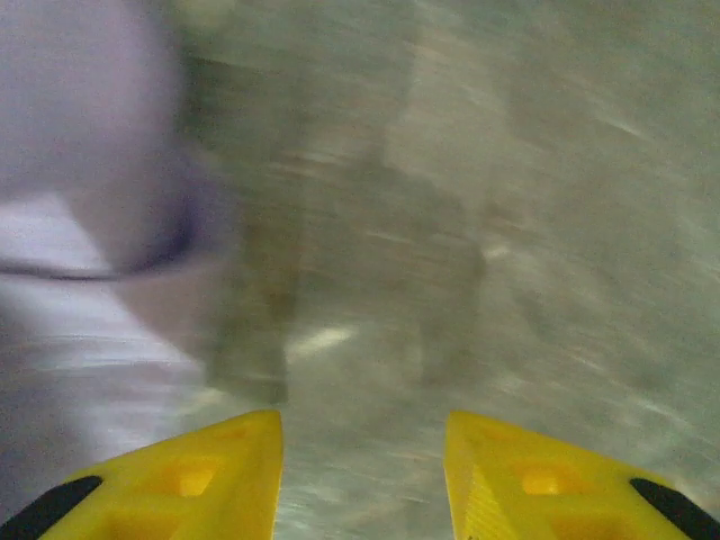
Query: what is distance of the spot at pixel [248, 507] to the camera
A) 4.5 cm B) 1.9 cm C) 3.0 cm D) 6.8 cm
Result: D
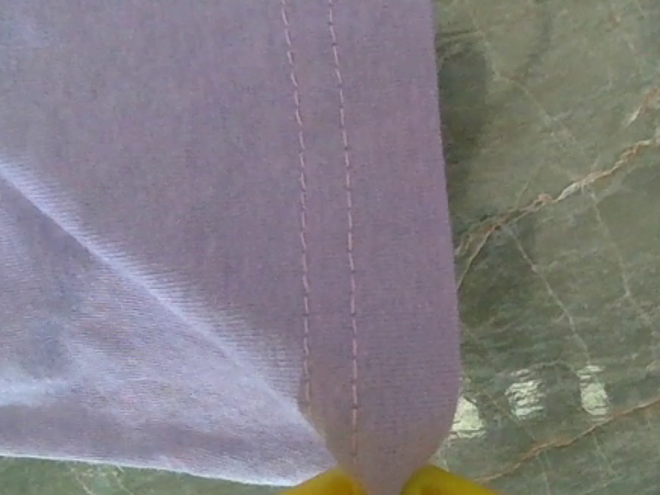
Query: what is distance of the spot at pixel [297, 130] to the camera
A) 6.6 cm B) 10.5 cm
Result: B
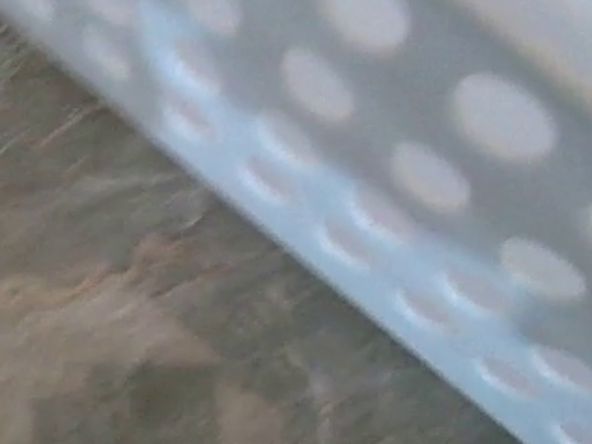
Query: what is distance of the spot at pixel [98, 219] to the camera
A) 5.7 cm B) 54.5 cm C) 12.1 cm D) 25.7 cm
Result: C
